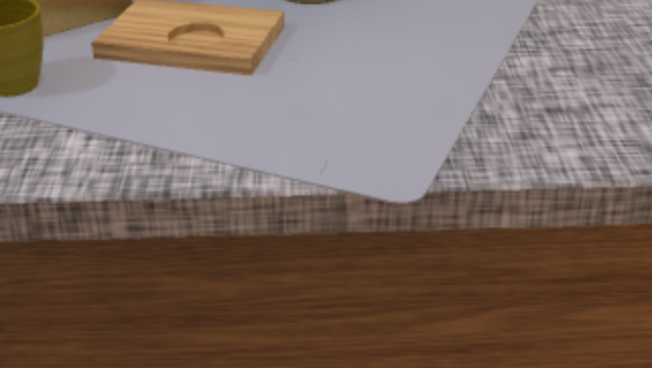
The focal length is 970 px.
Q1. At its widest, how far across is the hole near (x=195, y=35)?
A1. 0.038 meters.

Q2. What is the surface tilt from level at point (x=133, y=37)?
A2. 2°.

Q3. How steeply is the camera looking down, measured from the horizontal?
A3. 34°.

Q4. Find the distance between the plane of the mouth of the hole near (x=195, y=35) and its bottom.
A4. 0.006 meters.

